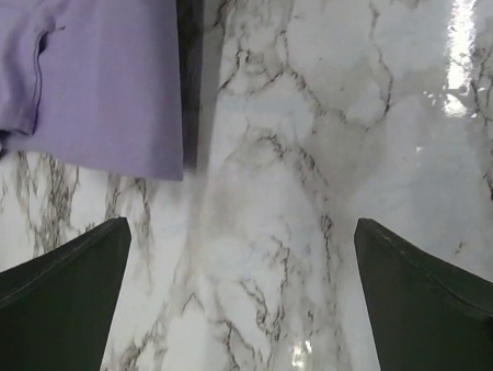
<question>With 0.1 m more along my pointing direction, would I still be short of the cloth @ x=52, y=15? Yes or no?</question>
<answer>Yes.</answer>
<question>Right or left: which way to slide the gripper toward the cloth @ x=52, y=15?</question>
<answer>Left.</answer>
